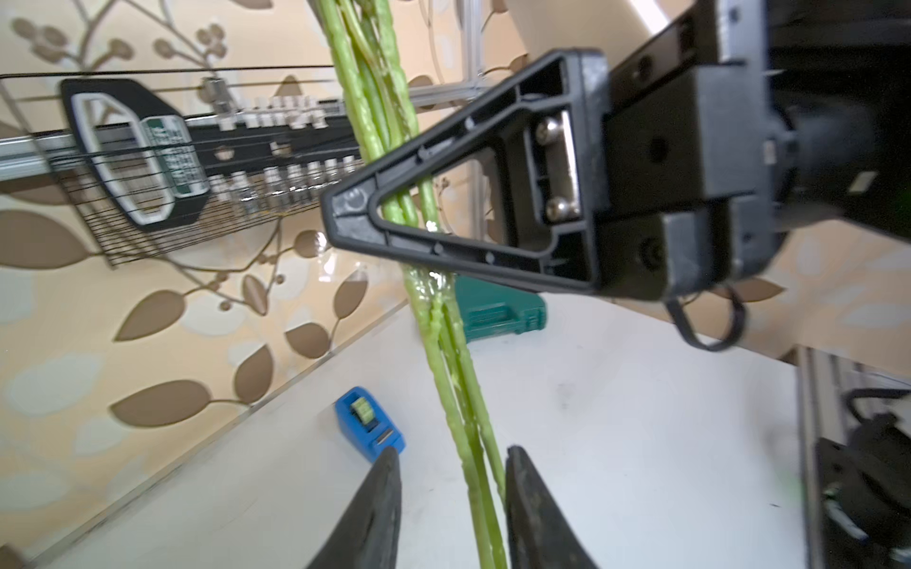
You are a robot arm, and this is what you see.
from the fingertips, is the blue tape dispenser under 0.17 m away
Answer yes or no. No
